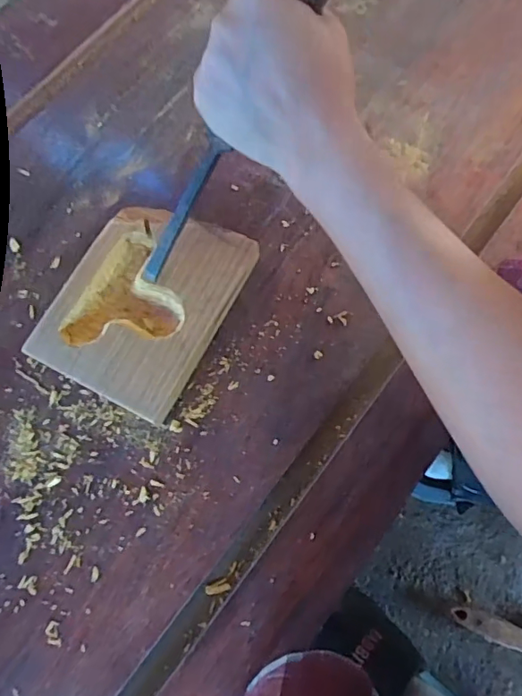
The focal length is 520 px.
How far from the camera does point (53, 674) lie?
1.020 feet

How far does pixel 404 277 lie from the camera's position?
23.9cm

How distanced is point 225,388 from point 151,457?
68 mm

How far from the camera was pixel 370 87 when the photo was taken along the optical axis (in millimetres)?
427

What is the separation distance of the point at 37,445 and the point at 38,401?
31 mm

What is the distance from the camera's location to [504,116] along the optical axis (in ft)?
1.360

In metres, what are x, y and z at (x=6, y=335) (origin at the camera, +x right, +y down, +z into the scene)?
(-0.184, -0.009, 0.373)

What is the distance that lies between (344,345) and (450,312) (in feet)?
0.470

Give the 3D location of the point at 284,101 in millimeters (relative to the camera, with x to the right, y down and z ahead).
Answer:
(12, -128, 267)

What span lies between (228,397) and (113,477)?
93mm

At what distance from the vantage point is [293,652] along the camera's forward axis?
0.303m

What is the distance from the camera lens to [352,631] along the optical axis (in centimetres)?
41.7

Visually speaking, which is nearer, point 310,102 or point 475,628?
point 310,102

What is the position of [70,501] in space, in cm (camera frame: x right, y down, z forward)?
(-12.5, 10.1, 33.8)

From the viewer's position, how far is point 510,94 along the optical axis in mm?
420

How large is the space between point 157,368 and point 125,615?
15.4 cm

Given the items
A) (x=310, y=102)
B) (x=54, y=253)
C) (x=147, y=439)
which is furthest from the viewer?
(x=54, y=253)

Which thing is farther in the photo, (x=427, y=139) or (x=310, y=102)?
(x=427, y=139)

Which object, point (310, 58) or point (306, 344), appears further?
point (306, 344)

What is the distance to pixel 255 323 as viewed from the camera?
372mm

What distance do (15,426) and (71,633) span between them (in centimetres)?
13.8

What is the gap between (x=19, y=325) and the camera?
0.376m

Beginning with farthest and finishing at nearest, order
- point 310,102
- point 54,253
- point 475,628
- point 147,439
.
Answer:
point 475,628 > point 54,253 > point 147,439 > point 310,102
